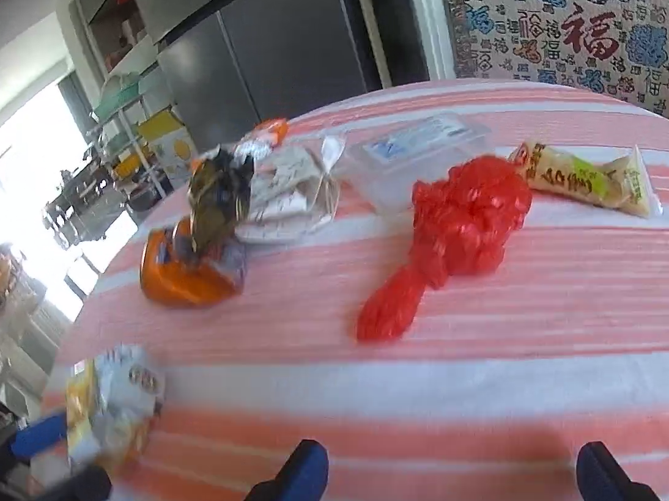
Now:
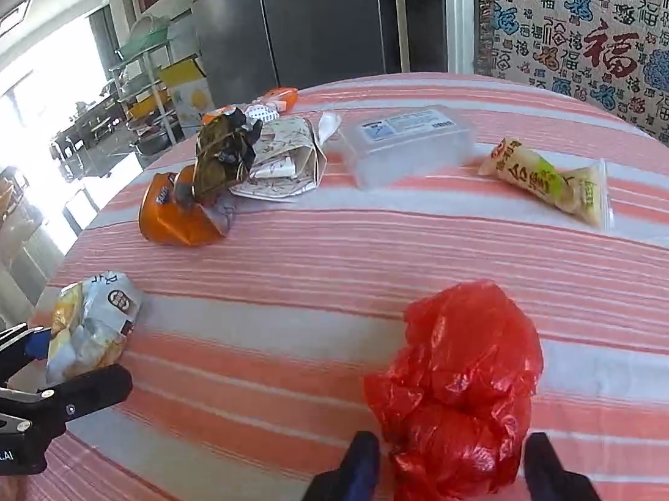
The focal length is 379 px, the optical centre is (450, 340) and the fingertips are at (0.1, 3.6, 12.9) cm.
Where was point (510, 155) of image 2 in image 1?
[539, 160]
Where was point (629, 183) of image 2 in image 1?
[657, 168]
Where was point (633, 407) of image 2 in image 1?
out of view
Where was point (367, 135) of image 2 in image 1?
[379, 155]
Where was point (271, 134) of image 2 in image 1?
[272, 169]
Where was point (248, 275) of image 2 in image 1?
[273, 329]
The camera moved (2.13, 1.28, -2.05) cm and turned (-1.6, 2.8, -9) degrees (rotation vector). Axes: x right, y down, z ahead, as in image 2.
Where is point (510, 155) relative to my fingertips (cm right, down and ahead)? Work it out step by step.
Match in image 1: (539, 160)
Lens distortion: too large to triangulate
Depth ≈ 22.0 cm
Right of the camera ≈ 3.9 cm
Down from the camera ≈ -11.9 cm
From the fingertips = (right, down, depth) − fingertips = (3.9, -11.9, 22.0) − (0.1, 3.6, 12.9) = (3.8, -15.5, 9.1) cm
Between the fingers? no
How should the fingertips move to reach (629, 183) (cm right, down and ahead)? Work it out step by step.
Match in image 1: (657, 168)
Lens distortion: too large to triangulate
Depth ≈ 25.2 cm
Right of the camera ≈ 13.9 cm
Down from the camera ≈ -12.2 cm
From the fingertips = (right, down, depth) − fingertips = (13.9, -12.2, 25.2) − (0.1, 3.6, 12.9) = (13.8, -15.8, 12.3) cm
Between the fingers? no
